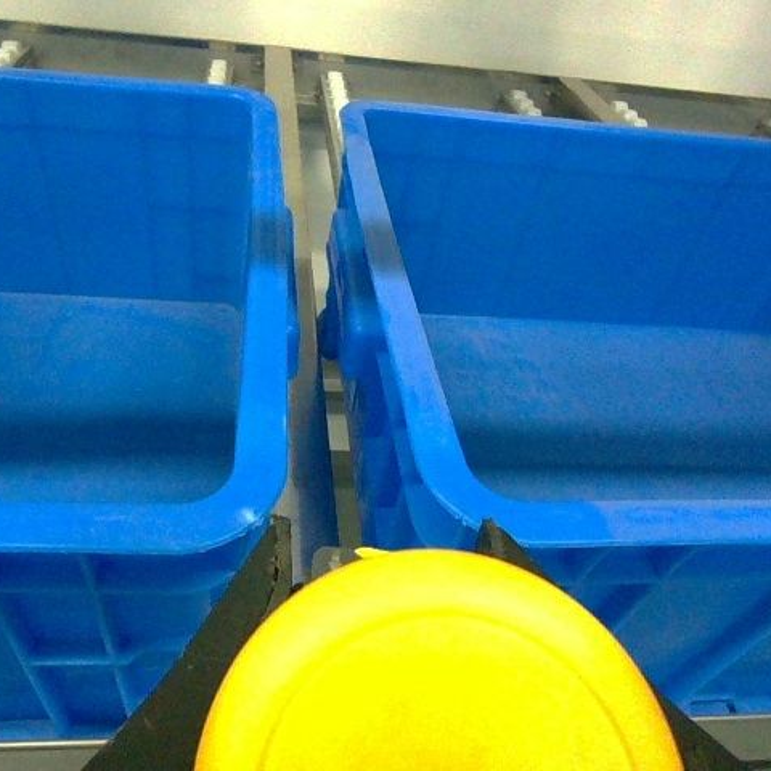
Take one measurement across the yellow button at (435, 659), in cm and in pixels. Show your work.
True size ≈ 4.4 cm
Endpoints: (235, 659), (632, 659)
Apparent size = 632 − 235 = 397 px
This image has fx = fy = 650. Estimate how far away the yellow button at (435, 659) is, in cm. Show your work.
Distance from the camera = focal length × true size ÷ apparent size = 650 × 4.4 ÷ 397 = 7.2 cm
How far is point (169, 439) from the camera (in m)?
0.399
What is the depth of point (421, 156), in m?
0.418
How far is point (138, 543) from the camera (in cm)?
16.2
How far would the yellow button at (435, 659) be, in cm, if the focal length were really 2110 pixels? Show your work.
Distance from the camera = focal length × true size ÷ apparent size = 2110 × 4.4 ÷ 397 = 23.4 cm
